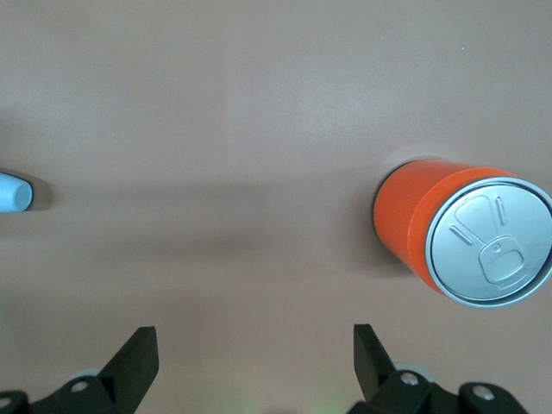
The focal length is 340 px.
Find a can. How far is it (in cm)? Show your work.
Pixel: (468, 226)
Opposite edges: (453, 299), (474, 166)
Size in pixels = √((474 − 453)² + (299 − 166)²) = 135 px
True size ≈ 16.5 cm
Distance from the camera = focal length × true size ÷ size in pixels = 340 × 16.5 ÷ 135 = 41.6 cm
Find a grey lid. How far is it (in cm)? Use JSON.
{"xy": [489, 236], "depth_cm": 39.1}
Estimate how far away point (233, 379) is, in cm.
66.7
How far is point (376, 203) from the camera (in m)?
0.566
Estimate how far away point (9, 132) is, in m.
0.568
